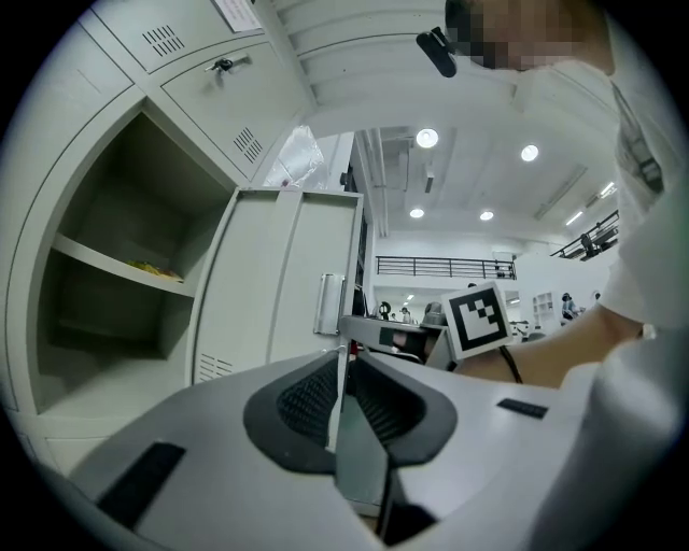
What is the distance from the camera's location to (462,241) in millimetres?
5442

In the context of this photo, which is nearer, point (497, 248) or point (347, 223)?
point (347, 223)

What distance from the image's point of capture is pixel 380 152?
3.203m

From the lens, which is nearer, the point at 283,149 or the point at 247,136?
the point at 247,136

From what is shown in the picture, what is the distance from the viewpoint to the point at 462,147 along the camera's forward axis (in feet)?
9.157

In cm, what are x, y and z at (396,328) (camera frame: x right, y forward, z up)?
(5.2, 16.3, -5.7)

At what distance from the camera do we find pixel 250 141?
0.265m

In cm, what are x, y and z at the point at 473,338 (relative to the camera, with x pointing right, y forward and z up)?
(11.6, 12.2, -5.9)

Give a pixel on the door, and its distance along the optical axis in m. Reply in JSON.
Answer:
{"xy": [276, 280], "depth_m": 0.233}

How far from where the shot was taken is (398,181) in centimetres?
424.8

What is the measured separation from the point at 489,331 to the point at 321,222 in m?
0.268

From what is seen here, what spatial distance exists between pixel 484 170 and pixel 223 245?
5529 millimetres

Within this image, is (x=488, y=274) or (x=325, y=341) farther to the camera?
(x=488, y=274)

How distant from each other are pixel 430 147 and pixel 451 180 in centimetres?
121.5

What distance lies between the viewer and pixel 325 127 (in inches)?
42.82

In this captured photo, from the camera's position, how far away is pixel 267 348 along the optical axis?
207mm

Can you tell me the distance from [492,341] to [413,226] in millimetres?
6578

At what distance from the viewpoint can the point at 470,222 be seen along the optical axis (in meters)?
4.966
